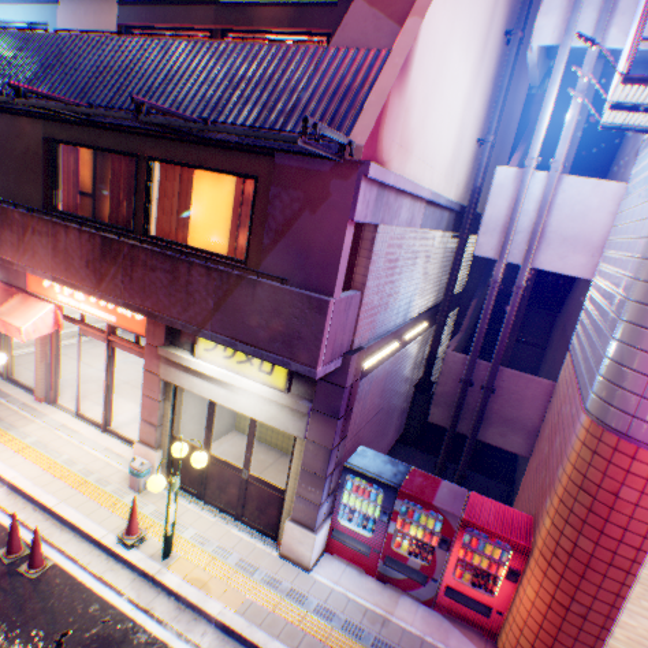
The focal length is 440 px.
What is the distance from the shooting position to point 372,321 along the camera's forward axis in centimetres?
798

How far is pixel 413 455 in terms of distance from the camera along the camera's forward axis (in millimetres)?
12976

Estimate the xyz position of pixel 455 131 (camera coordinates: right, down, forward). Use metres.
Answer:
(2.87, -4.16, 9.50)

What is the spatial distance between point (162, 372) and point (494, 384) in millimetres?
7919

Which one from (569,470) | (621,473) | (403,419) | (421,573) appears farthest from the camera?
(403,419)

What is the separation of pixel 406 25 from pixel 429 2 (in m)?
0.50

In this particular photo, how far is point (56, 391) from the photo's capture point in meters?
12.3

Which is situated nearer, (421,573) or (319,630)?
(319,630)

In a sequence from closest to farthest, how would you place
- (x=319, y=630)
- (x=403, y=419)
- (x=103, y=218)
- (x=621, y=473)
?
(x=621, y=473), (x=319, y=630), (x=103, y=218), (x=403, y=419)

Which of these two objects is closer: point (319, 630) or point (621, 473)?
point (621, 473)

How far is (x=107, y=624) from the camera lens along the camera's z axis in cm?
687

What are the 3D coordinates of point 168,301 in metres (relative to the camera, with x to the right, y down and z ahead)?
(-2.62, -0.38, 7.47)

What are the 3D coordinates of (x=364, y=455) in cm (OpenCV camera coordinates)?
(81, 262, 861)

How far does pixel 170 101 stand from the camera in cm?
716

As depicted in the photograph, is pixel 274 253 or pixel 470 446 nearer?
pixel 274 253

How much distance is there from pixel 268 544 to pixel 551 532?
519 centimetres

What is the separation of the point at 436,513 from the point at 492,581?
141 cm

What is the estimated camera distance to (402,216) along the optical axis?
776 centimetres

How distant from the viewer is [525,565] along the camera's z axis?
7005 millimetres

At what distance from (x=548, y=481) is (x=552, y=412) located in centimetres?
249

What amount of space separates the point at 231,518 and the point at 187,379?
311 centimetres

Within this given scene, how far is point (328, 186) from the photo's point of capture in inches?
236

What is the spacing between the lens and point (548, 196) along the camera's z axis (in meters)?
9.43
